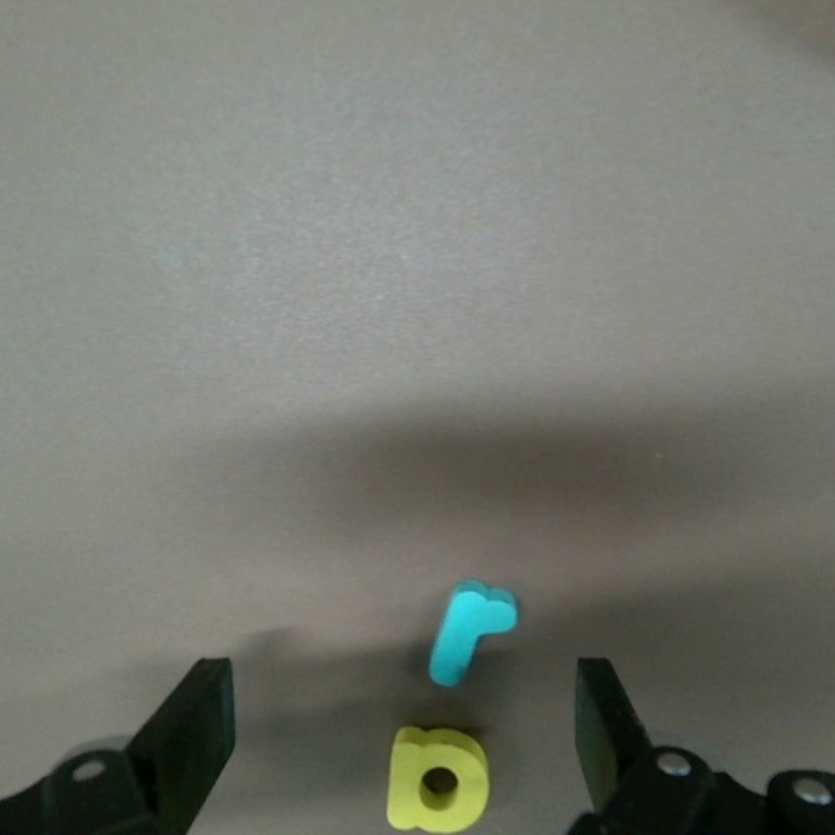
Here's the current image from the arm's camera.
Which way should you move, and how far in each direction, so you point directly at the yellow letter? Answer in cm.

0.3 centimetres to the right and 2.1 centimetres down, roughly.

